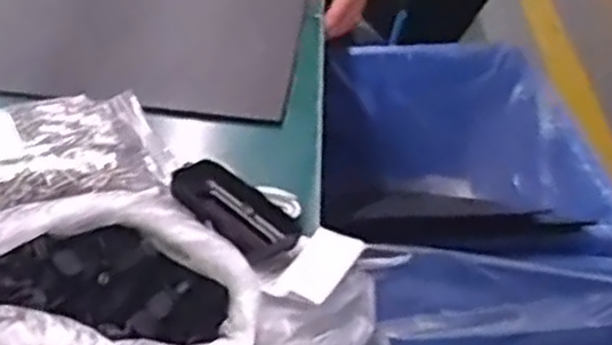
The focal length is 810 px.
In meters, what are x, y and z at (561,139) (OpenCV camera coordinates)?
(0.321, -0.042, 1.048)

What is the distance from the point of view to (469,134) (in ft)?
4.015

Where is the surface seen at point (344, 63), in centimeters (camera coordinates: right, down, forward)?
(5.5, -15.9, 118.2)

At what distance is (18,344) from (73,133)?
25.6 centimetres

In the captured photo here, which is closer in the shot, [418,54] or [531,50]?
[418,54]

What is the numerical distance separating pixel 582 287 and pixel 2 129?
0.583 m

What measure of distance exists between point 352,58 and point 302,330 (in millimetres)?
694

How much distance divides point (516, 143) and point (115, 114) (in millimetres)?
670

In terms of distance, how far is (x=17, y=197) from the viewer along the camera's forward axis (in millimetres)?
593

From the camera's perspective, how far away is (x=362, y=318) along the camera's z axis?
0.567 metres

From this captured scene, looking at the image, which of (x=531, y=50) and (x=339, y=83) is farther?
(x=531, y=50)

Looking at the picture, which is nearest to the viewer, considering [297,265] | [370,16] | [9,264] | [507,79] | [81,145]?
[9,264]

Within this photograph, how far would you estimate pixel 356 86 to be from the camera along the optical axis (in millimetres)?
1208

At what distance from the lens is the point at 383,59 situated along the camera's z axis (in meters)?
1.191

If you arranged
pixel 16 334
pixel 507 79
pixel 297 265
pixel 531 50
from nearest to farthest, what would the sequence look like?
1. pixel 16 334
2. pixel 297 265
3. pixel 507 79
4. pixel 531 50

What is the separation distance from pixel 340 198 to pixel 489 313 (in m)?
0.481

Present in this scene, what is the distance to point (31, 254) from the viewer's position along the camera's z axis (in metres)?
0.529

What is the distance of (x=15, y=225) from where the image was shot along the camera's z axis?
526mm

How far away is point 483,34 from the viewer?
2.272 m

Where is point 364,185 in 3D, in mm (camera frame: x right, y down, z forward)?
(94, 21, 1315)

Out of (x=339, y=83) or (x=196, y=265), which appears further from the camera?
(x=339, y=83)

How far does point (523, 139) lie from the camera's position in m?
1.183

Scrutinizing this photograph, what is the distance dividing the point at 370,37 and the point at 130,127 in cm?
62.4
